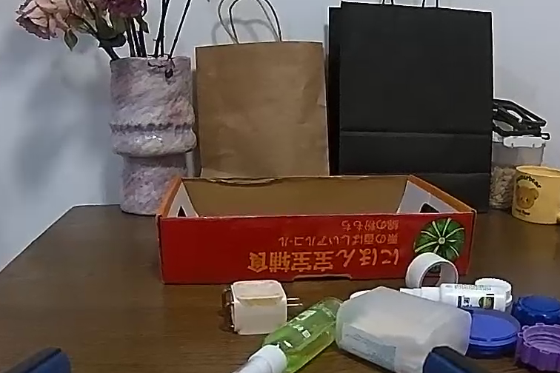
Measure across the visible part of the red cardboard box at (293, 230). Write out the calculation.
Real size ≈ 32.7 cm
Edges: (157, 230), (474, 230)
Apparent size = 474 - 157 = 317 px
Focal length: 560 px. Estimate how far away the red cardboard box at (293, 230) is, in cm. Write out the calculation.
Depth = focal length · real size / apparent size = 560 · 32.7 / 317 = 57.8 cm
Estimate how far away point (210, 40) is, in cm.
88.8
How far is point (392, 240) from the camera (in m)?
0.547
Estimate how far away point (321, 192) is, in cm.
76.5
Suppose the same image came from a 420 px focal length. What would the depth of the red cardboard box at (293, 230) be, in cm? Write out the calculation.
Depth = focal length · real size / apparent size = 420 · 32.7 / 317 = 43.3 cm
